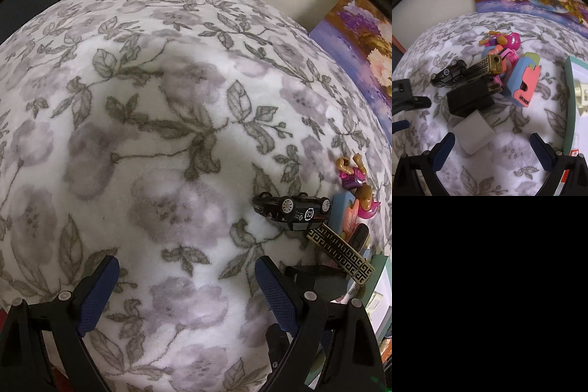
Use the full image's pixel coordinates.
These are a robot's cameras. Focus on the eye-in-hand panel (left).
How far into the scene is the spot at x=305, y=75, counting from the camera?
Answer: 0.186 m.
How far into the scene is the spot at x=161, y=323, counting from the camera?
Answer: 0.121 m.
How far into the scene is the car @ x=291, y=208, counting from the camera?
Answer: 0.117 m.
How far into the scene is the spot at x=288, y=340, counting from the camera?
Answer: 0.097 m.
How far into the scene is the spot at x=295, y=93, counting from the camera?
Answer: 0.169 m.
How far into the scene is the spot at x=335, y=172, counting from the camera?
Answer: 0.171 m.
